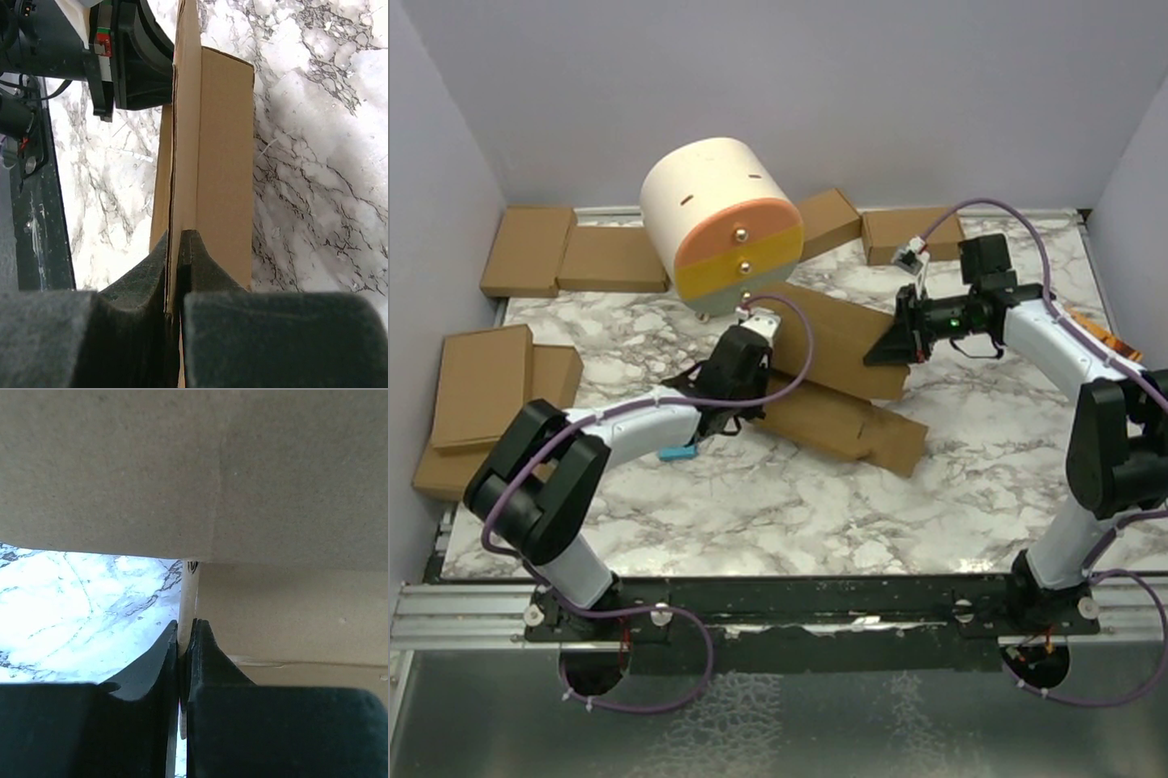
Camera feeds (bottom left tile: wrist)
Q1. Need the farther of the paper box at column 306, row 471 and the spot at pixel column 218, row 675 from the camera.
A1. spot at pixel column 218, row 675

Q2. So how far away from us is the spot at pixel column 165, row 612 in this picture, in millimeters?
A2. 181

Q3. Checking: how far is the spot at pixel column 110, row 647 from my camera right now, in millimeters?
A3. 182

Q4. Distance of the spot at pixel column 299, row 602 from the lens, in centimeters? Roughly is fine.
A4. 18

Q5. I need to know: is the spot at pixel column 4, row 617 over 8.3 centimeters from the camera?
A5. Yes.

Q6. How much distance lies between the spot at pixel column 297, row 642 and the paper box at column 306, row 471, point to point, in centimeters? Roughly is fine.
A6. 14

